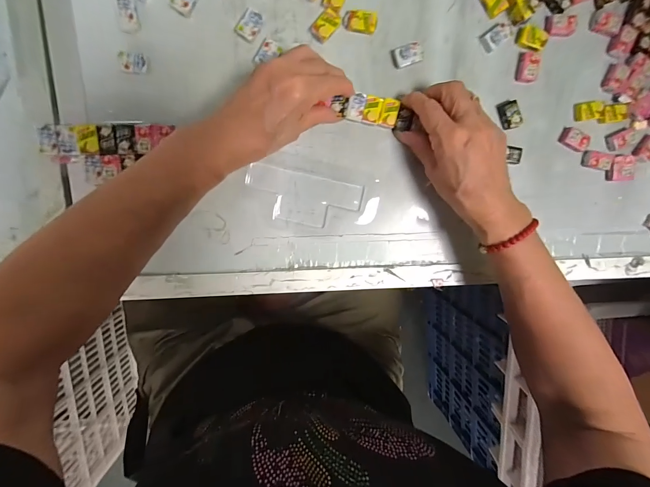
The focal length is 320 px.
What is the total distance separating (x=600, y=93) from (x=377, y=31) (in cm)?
24.4

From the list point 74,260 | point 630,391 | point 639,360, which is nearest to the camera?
point 74,260

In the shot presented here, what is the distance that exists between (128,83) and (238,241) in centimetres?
17.9

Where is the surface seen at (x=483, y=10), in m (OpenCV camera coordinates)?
(0.155, -0.228, 0.309)

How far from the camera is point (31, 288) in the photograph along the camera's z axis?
18.3 cm

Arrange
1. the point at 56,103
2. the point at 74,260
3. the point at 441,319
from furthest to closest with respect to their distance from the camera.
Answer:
1. the point at 441,319
2. the point at 56,103
3. the point at 74,260

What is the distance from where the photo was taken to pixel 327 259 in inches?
13.25

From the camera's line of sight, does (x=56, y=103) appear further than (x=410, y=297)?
No

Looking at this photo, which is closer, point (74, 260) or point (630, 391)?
point (74, 260)

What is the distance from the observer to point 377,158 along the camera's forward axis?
1.048 feet

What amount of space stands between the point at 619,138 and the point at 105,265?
49.0 cm

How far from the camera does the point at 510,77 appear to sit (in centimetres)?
32.1

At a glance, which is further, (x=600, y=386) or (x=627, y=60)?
(x=627, y=60)

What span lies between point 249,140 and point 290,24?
0.478 feet

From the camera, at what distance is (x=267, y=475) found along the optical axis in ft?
0.64

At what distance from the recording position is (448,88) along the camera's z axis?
27.8 cm

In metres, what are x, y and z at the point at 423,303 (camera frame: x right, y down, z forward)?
(0.343, 0.207, 1.094)

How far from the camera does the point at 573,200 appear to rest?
0.35 metres

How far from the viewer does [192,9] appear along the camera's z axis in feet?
0.95

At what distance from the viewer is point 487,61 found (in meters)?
0.32

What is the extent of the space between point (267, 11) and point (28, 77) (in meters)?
0.23

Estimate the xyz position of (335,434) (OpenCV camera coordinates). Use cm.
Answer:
(0.7, 13.6, 22.4)

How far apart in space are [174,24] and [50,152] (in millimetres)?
162
